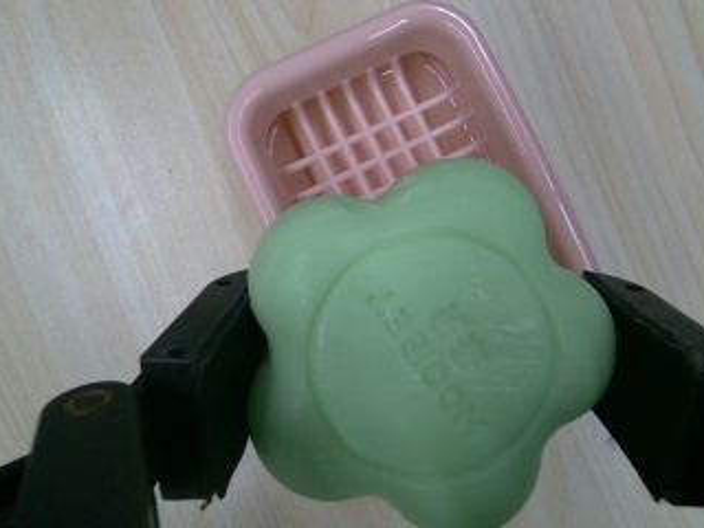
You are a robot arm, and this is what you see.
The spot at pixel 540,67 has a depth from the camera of 171 mm.
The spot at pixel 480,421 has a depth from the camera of 67 mm.
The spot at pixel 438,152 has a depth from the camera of 160 mm.
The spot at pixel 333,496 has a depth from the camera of 75 mm.
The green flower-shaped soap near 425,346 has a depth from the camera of 67 mm.
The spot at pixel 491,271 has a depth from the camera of 68 mm.
